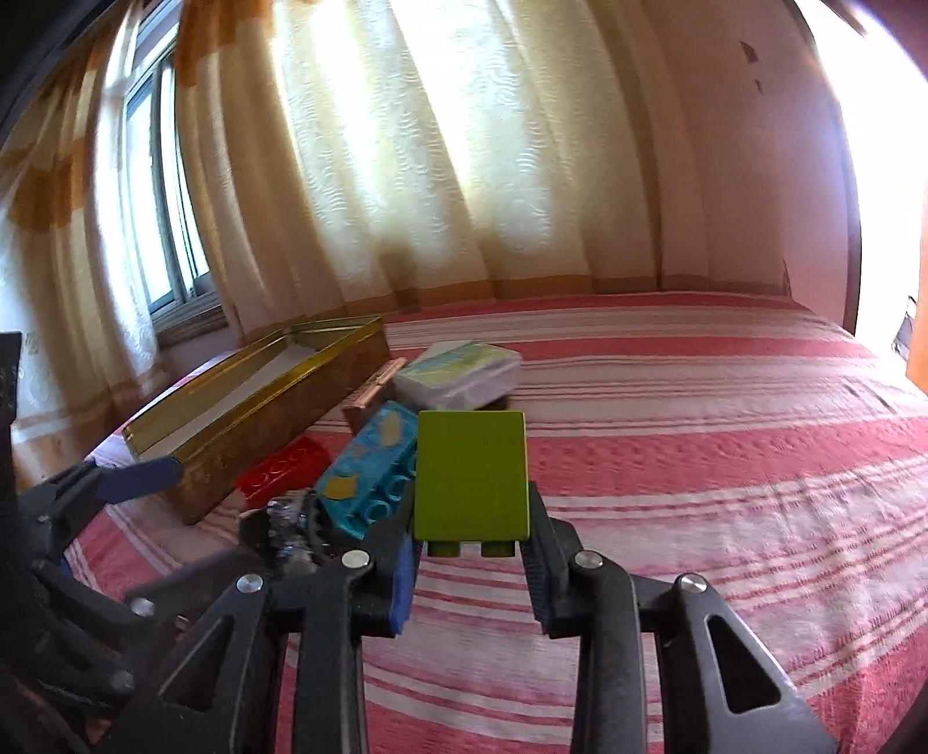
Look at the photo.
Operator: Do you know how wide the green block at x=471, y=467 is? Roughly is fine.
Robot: around 3 centimeters
